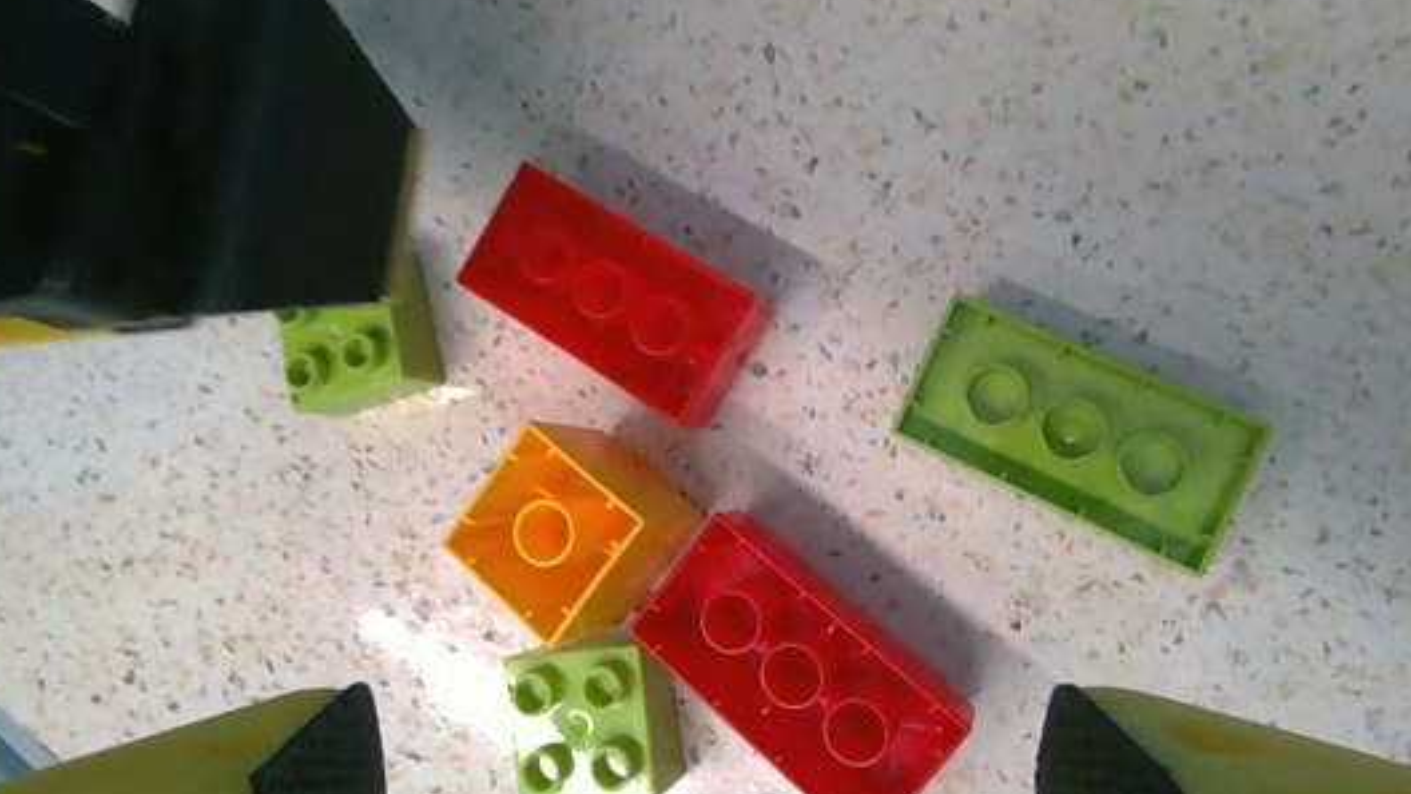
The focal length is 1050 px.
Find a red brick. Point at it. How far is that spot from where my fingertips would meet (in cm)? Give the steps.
Where the fingertips would meet: pixel (709, 741), depth: about 9.3 cm
Red brick: pixel (803, 677), depth: about 20.5 cm
Ahead = object depth - fingertip depth = 20.5 - 9.3 = 11.2 cm
Right of the fingertips: about 2.0 cm
Down from the fingertips: about 2.9 cm
Distance = sqrt(ahead^2 + right^2 + down^2) = sqrt(11.2^2 + 2.0^2 + 2.9^2) = 11.7 cm
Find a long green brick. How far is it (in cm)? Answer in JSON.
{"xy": [1083, 429], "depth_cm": 20.5}
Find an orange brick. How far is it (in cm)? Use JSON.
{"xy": [551, 525], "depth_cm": 20.7}
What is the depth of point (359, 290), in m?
0.180
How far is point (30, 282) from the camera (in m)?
0.141
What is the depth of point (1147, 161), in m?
0.216
